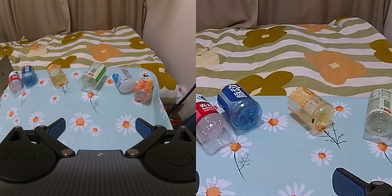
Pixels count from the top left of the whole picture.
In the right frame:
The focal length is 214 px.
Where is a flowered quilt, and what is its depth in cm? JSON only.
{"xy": [327, 58], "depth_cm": 96.1}
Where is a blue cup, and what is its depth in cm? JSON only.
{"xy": [240, 106], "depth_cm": 39.8}
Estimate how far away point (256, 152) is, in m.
0.387
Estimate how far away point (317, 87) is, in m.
0.779
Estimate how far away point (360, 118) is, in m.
0.430
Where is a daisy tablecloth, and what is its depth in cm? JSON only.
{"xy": [298, 161], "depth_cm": 36.5}
